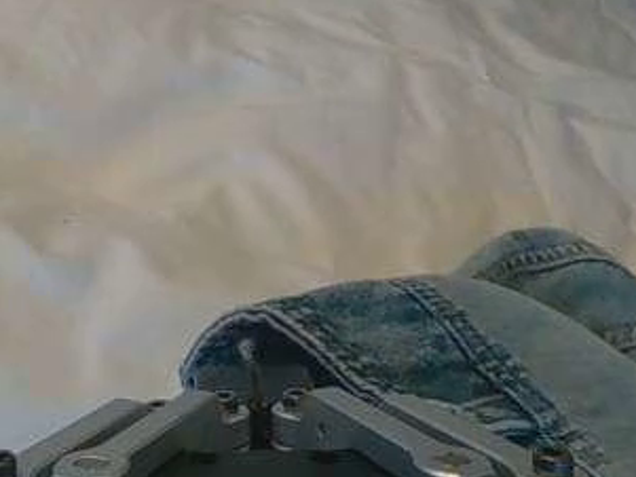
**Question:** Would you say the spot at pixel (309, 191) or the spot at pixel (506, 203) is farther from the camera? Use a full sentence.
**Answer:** Comparing the spot at pixel (309, 191) with the spot at pixel (506, 203), the object at greater depth is the spot at pixel (506, 203).

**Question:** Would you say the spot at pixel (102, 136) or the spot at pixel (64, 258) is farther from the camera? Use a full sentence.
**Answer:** Comparing the spot at pixel (102, 136) with the spot at pixel (64, 258), the object at greater depth is the spot at pixel (102, 136).

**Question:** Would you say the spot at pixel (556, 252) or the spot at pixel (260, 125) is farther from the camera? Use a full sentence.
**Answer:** Comparing the spot at pixel (556, 252) with the spot at pixel (260, 125), the object at greater depth is the spot at pixel (260, 125).

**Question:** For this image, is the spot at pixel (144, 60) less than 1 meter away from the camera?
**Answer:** Yep.

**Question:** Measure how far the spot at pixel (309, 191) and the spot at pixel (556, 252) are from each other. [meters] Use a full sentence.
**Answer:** A string stretched from the spot at pixel (309, 191) to the spot at pixel (556, 252) would measure 0.141 meters.

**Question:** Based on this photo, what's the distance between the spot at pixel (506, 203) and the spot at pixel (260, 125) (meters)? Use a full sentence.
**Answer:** From the spot at pixel (506, 203) to the spot at pixel (260, 125) it is 0.171 meters.

